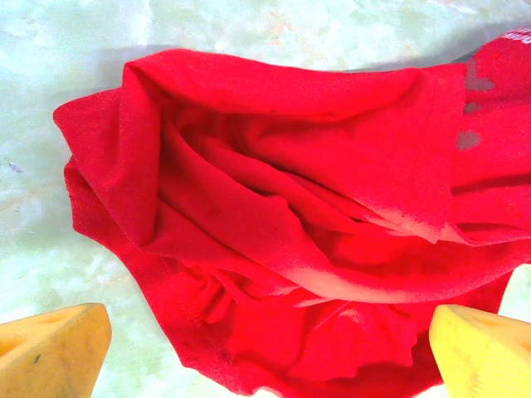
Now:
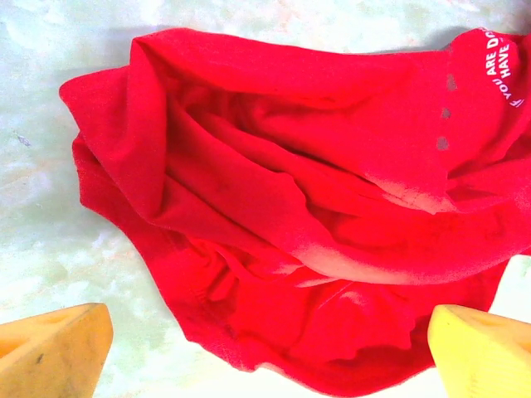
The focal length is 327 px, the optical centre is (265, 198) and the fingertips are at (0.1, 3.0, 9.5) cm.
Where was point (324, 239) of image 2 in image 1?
[319, 262]
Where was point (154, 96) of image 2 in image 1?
[147, 120]
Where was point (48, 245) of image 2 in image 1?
[42, 272]
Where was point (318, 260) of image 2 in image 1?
[313, 283]
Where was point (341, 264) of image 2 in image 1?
[337, 288]
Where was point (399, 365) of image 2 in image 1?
[402, 382]
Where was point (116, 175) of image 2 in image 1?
[108, 201]
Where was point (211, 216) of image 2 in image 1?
[204, 241]
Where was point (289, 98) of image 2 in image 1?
[288, 116]
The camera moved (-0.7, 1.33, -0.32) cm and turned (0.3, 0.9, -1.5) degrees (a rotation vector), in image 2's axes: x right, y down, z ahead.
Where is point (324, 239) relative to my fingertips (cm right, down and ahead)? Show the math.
Same point in image 1: (319, 262)
Lens distortion: small
Corrected for the turn = (319, 262) rotated by (-0.3, -0.9, 1.5) degrees = (312, 265)
Parallax in y = 265 − 239 = 26 px
Pixels from centre = 265 − 198 = 67 px
Depth = (focal length × move down − pixels from centre × move ahead) / parallax = (327 × 1.33 − 67 × (-0.32)) / 26 = (434.91 − (-21.44)) / 26 = 456.35 / 26 = 17.6 cm
Right of the camera = (x − centre x) × depth / focal length = (324 − 265) × 17.6 / 327 = 3.2 cm
Down from the camera = (y − centre y) × depth / focal length = (239 − 198) × 17.6 / 327 = 2.2 cm
Offset = (right, down, depth) − fingertips = (3.2, 2.2, 17.6) − (0.1, 3.0, 9.5) = (3.1, -0.8, 8.1) cm
Between the fingers? no
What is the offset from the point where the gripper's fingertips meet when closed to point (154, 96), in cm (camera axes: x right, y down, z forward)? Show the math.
Same point in image 1: (147, 120)
Lens distortion: small
Corrected for the turn = (147, 120) rotated by (-0.3, -0.9, 1.5) degrees = (143, 118)
Parallax in y = 118 − 96 = 22 px
Pixels from centre = 118 − 198 = -80 px
Depth = (focal length × move down − pixels from centre × move ahead) / parallax = (327 × 1.33 − (-80) × (-0.32)) / 22 = (434.91 − 25.6) / 22 = 409.31 / 22 = 18.6 cm
Right of the camera = (x − centre x) × depth / focal length = (154 − 265) × 18.6 / 327 = -6.3 cm
Down from the camera = (y − centre y) × depth / focal length = (96 − 198) × 18.6 / 327 = -5.8 cm
Offset = (right, down, depth) − fingertips = (-6.3, -5.8, 18.6) − (0.1, 3.0, 9.5) = (-6.4, -8.8, 9.1) cm
Between the fingers? no
